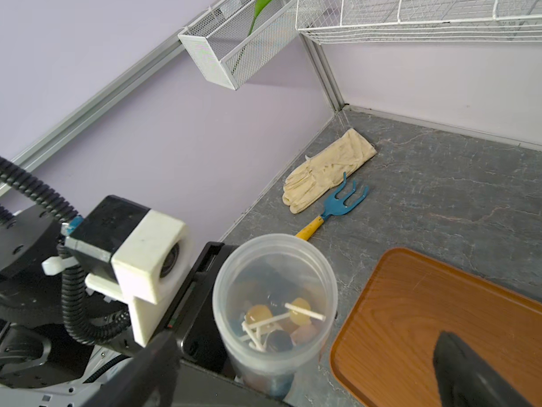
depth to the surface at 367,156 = 0.668 m
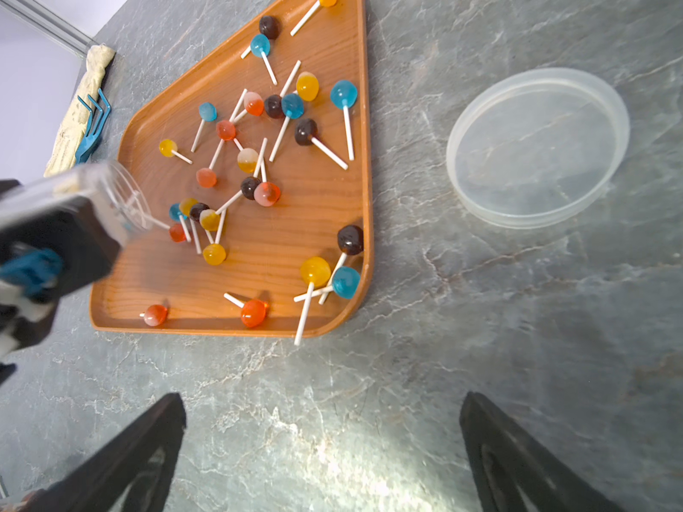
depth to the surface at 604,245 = 0.104 m
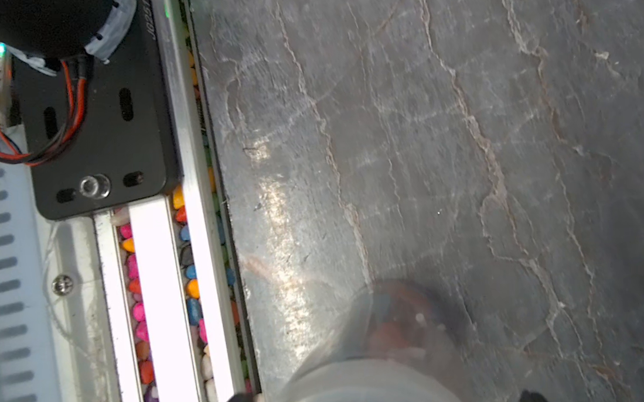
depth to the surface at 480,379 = 0.176 m
